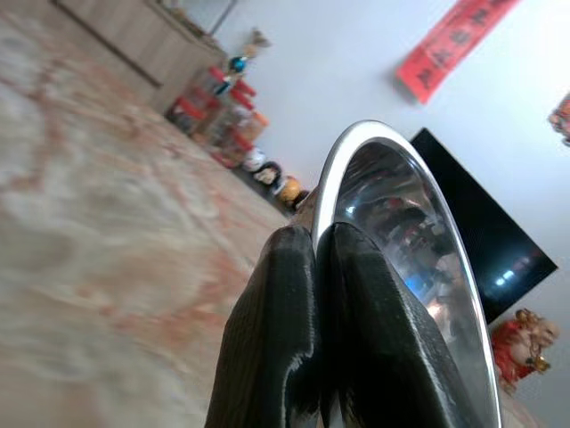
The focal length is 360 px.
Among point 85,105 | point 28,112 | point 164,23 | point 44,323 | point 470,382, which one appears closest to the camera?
point 470,382

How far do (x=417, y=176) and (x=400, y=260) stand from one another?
4.7cm

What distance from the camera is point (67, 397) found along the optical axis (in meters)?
0.214

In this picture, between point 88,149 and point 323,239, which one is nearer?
point 323,239

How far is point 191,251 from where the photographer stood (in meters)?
0.448

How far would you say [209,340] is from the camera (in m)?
0.347

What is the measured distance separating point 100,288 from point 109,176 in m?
0.193

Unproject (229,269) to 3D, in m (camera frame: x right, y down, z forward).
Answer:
(-0.077, 0.074, 0.483)

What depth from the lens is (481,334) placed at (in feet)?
0.632

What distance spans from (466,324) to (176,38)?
109.3 cm

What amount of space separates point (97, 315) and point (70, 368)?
51mm

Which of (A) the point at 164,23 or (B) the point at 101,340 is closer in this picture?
(B) the point at 101,340

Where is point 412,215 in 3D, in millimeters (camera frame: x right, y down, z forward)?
(68, 0, 197)

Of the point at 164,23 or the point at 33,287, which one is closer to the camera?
the point at 33,287

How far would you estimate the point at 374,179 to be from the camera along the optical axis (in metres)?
0.173

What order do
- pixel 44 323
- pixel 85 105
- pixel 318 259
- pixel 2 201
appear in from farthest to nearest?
pixel 85 105
pixel 2 201
pixel 44 323
pixel 318 259

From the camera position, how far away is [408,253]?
20.1cm

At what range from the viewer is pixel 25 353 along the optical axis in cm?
21.6

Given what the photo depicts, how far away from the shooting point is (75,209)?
0.352 m

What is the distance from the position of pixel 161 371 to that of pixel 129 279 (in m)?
0.094

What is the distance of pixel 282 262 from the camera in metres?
0.071

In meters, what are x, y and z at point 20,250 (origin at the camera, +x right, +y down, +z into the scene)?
(-0.200, 0.027, 0.271)

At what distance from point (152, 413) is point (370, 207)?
0.662 feet
